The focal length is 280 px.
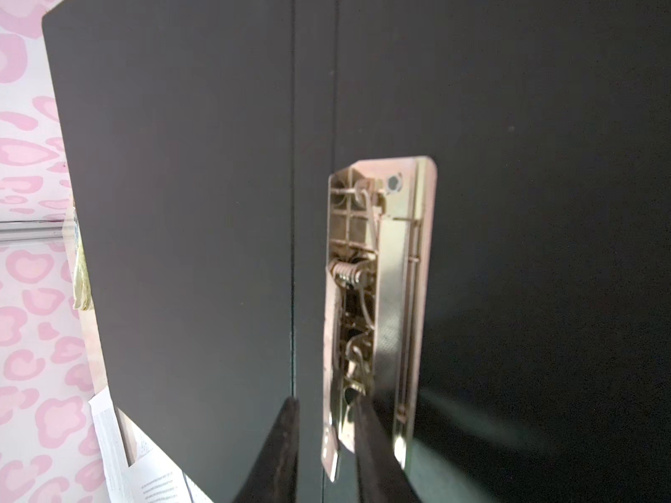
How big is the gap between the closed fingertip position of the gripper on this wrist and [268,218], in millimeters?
71

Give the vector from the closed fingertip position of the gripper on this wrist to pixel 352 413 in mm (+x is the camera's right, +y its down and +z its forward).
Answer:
(11, 4, 7)

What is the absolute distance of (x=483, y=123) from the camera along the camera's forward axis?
6.7cm

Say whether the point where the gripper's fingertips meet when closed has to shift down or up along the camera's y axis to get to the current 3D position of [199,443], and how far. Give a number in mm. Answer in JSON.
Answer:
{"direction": "down", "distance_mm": 67}

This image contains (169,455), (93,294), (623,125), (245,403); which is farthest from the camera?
(93,294)

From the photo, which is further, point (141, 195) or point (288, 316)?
point (141, 195)

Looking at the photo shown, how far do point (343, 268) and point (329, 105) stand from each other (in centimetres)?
5.0

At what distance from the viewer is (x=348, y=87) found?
0.086 metres

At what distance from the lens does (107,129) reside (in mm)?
179

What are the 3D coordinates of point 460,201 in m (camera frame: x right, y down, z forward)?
(0.032, -0.012, 0.073)

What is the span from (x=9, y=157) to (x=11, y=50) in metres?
0.205

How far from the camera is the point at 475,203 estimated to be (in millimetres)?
72

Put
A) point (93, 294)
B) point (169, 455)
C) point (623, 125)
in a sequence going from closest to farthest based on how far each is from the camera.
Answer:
point (623, 125) < point (169, 455) < point (93, 294)

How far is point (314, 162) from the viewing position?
9.8 centimetres

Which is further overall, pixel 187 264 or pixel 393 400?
pixel 187 264

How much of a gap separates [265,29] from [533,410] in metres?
0.138

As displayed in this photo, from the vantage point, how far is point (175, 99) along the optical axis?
0.135 metres

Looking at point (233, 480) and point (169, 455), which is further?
point (169, 455)

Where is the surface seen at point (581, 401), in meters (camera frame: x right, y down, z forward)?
(0.056, 0.032, 0.066)

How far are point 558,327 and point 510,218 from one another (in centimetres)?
2.6

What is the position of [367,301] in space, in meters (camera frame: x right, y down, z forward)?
(0.011, 0.016, 0.096)

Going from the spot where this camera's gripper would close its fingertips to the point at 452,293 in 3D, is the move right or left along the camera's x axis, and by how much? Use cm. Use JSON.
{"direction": "right", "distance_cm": 3.7}

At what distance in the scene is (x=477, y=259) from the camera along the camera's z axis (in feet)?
0.243

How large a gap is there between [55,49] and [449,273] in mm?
297

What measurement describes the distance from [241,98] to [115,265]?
0.591 ft

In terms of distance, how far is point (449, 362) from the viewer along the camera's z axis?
3.26 inches

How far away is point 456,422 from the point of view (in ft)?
0.275
